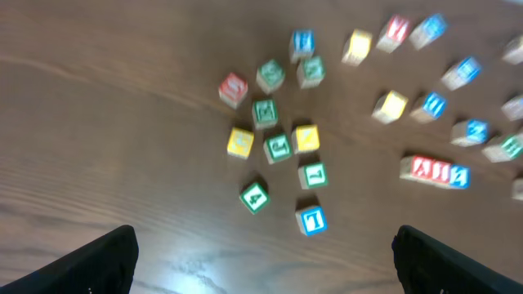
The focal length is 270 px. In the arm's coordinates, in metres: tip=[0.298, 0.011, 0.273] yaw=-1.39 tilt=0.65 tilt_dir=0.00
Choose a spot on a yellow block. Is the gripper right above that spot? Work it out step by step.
Yellow block: at (307, 138)
Going straight down, the gripper lands at: (235, 206)
Gap right in the picture ≈ 0.096 m
Gap up in the picture ≈ 0.094 m
Picture right, in the arm's axes = (cos(yaw), sin(yaw)) = (cos(-1.39), sin(-1.39)) = (0.180, -0.984)
Picture up, in the arm's axes = (-sin(yaw), cos(yaw)) = (0.984, 0.180)
Move = gap right * picture right + gap up * picture up = 0.096 * (0.180, -0.984) + 0.094 * (0.984, 0.180) = (0.110, -0.078) m
Target = tip + move = (0.298, 0.011) + (0.110, -0.078) = (0.408, -0.067) m
Length of the move = sqrt(0.110^2 + (-0.078)^2) = 0.135 m
Lined up (within 0.02 m)? 0.135 >= 0.02, so no
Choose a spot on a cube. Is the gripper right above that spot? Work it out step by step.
Cube: at (255, 198)
Going straight down, the gripper lands at: (235, 206)
Gap right in the picture ≈ 0.025 m
Gap up in the picture ≈ 0.012 m
Picture right, in the arm's axes = (cos(yaw), sin(yaw)) = (cos(-1.39), sin(-1.39)) = (0.180, -0.984)
Picture up, in the arm's axes = (-sin(yaw), cos(yaw)) = (0.984, 0.180)
Move = gap right * picture right + gap up * picture up = 0.025 * (0.180, -0.984) + 0.012 * (0.984, 0.180) = (0.016, -0.022) m
Target = tip + move = (0.298, 0.011) + (0.016, -0.022) = (0.314, -0.011) m
Length of the move = sqrt(0.016^2 + (-0.022)^2) = 0.027 m
Lined up (within 0.02 m)? 0.027 >= 0.02, so no
